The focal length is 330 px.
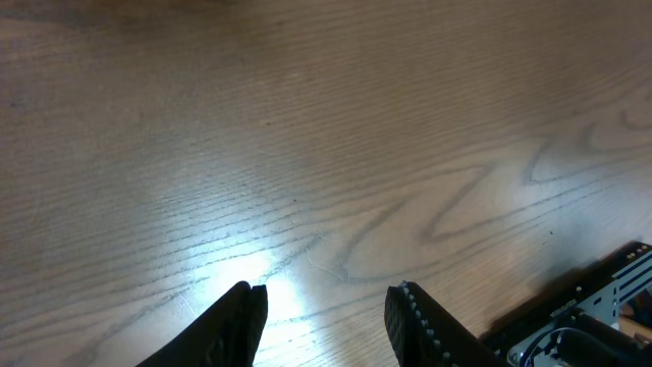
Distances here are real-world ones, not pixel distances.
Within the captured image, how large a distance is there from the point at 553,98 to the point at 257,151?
32.1cm

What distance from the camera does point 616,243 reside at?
1.491 feet

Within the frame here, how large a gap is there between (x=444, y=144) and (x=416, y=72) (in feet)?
0.235

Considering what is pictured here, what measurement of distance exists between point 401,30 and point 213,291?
25.5cm

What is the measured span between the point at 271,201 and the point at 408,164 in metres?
0.126

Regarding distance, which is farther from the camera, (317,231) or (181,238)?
(317,231)

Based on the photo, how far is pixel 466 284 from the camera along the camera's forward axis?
35.5cm

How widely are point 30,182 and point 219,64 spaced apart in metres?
0.135

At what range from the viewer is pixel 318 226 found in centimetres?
27.5

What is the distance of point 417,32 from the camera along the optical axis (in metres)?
0.274

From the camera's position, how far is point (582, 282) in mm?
431

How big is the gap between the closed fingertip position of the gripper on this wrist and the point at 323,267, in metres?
0.192

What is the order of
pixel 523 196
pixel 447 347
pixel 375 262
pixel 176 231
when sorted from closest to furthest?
1. pixel 447 347
2. pixel 176 231
3. pixel 375 262
4. pixel 523 196

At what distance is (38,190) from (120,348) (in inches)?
4.80

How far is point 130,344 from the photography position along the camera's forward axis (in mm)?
236

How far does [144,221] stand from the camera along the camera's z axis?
22.4cm

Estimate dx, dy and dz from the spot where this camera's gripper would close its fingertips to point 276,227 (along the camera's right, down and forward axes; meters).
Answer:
(-0.040, 0.001, 0.166)

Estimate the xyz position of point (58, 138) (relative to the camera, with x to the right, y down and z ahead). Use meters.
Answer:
(-0.162, -0.028, 0.197)

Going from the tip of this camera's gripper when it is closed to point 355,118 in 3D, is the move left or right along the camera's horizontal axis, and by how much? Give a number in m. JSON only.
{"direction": "right", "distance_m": 0.022}

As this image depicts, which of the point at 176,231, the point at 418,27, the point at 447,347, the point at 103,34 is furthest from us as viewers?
the point at 418,27

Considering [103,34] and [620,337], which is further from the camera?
[620,337]

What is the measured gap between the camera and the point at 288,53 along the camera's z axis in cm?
23.9

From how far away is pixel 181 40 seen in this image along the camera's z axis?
211 mm

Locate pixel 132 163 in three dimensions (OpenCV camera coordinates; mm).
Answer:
(-128, -13, 214)

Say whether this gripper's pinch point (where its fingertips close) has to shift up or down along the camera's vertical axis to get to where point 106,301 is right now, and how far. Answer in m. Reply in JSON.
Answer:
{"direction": "down", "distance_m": 0.046}

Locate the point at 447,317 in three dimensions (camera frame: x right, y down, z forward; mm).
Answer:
(26, 29, 73)
